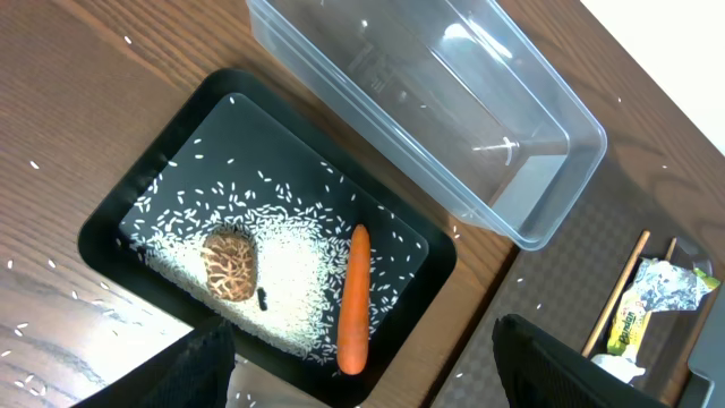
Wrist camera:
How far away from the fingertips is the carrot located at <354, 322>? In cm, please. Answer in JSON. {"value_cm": 25.7}
